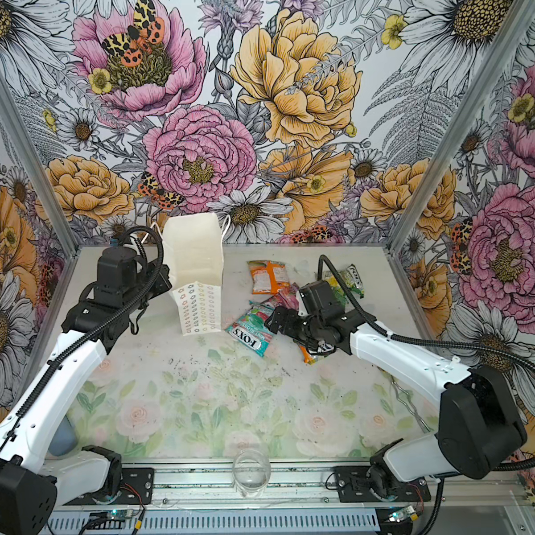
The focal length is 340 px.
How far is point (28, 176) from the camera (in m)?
1.004
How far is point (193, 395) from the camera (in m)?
0.892
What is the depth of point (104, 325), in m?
0.498
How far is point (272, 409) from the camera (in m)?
0.867
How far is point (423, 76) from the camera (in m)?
0.849
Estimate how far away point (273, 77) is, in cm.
85.1
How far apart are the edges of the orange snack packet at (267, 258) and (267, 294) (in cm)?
13.3
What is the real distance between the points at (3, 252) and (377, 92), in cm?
105.9
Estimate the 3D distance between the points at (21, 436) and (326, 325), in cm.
53.7
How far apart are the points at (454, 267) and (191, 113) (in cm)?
85.5
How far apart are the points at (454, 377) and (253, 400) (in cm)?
51.0
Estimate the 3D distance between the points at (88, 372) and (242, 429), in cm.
48.2
